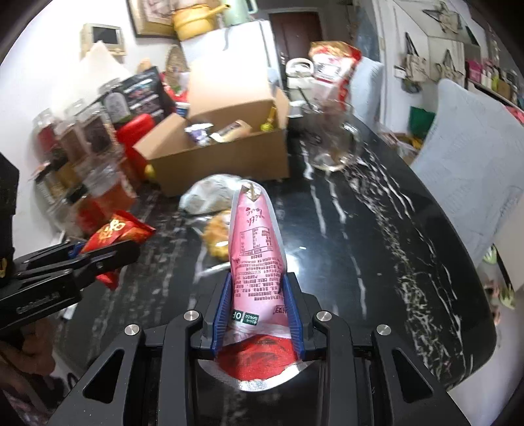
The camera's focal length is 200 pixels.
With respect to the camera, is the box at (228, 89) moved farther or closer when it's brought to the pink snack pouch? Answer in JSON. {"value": "closer"}
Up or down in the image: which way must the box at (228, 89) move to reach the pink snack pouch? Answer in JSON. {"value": "down"}
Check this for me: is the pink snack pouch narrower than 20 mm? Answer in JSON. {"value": false}
